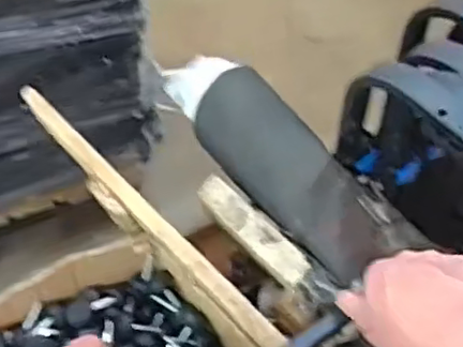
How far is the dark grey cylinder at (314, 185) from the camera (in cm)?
81.4
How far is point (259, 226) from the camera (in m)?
0.772
